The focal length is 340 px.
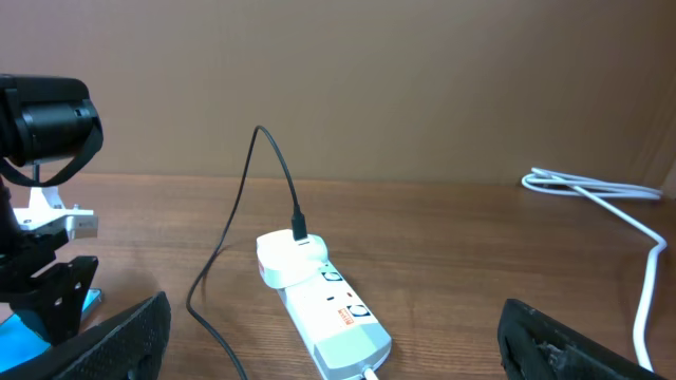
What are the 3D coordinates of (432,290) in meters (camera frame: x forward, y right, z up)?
(0.372, 0.107, -0.111)

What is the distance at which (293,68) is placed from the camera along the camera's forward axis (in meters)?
0.56

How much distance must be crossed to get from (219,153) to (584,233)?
0.60 meters

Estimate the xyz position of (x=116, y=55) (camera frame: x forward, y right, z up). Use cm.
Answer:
(57.0, -36.6, 22.4)

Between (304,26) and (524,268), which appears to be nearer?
(524,268)

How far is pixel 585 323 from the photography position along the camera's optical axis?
1.084 ft

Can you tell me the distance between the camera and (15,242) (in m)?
0.25

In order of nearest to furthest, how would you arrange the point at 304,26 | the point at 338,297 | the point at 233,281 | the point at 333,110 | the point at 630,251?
1. the point at 338,297
2. the point at 233,281
3. the point at 630,251
4. the point at 304,26
5. the point at 333,110

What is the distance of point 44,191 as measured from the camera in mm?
328

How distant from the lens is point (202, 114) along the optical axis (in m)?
0.61

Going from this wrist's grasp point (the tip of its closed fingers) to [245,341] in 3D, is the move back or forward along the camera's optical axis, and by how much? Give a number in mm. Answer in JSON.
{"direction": "forward", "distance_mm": 215}

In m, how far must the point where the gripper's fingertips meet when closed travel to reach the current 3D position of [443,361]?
0.25

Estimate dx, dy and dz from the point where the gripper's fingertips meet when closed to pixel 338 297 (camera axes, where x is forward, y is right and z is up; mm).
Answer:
(234, 4, -69)

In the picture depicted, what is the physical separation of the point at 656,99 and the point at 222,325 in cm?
71.4

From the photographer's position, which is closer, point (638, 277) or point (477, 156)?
point (638, 277)

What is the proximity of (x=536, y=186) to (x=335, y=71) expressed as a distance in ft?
1.33

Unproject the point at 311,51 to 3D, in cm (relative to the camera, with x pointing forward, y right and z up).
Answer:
(54.8, -3.8, 22.1)

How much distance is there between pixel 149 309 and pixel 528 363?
94 millimetres

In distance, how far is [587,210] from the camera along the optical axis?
540 mm

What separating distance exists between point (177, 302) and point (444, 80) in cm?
49.2

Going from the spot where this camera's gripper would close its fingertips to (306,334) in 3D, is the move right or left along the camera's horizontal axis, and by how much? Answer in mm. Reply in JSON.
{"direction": "left", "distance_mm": 24}

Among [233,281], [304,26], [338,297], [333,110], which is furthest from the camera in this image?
[333,110]

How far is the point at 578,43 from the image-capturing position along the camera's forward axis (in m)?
0.52

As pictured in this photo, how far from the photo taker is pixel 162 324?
0.09 metres

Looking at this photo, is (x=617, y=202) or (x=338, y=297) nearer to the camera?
(x=338, y=297)

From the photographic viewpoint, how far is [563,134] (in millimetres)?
581

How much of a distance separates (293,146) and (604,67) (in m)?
0.52
